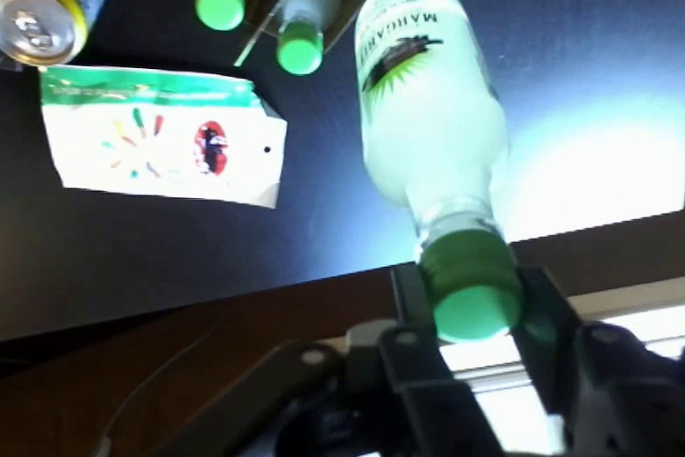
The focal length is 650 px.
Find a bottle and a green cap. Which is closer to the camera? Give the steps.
Bottle: pixel (435, 133), depth ≈ 19.6 cm
Green cap: pixel (467, 262), depth ≈ 15.9 cm
Comparison: 15.9 < 19.6
Answer: green cap
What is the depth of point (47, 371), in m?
1.587
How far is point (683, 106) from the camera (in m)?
0.611
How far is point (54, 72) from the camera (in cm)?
55.3
